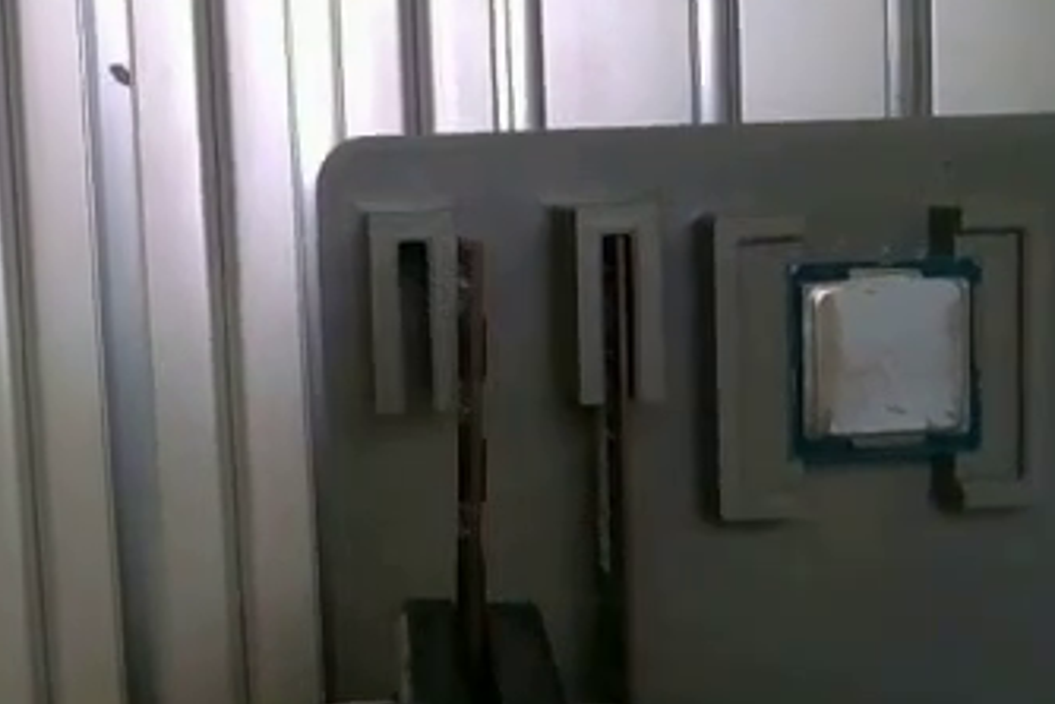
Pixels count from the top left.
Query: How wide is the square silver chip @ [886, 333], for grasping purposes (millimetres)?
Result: 32
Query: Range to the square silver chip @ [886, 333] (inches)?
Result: 9.1
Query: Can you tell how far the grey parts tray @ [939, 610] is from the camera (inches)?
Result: 9.7
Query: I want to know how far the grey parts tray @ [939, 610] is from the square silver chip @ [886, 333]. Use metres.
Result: 0.061
